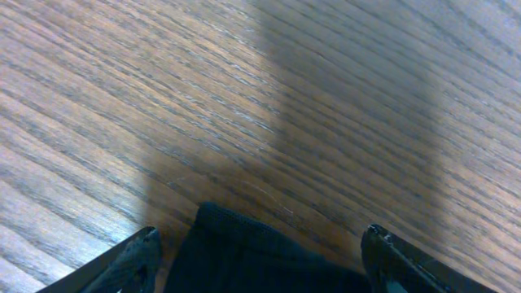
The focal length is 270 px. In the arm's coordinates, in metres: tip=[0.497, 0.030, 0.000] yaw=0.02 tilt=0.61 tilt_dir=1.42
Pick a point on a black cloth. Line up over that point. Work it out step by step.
Black cloth: at (238, 257)
Spot straight below the gripper: (258, 236)
Error right in the picture ≈ -0.008 m
Error up in the picture ≈ -0.008 m
Picture right, in the arm's axes = (cos(yaw), sin(yaw)) = (cos(0.02), sin(0.02)) = (1.000, 0.020)
Picture up, in the arm's axes = (-sin(yaw), cos(yaw)) = (-0.020, 1.000)
Move = error right · picture right + error up · picture up = -0.008 · (1.000, 0.020) + (-0.008) · (-0.020, 1.000) = (-0.008, -0.008) m
Goal = tip + move = (0.497, 0.030) + (-0.008, -0.008) = (0.489, 0.022) m
Distance to move = √((-0.008)² + (-0.008)²) = 0.011 m
Lined up already (within 0.02 m)? 0.011 < 0.02, so yes
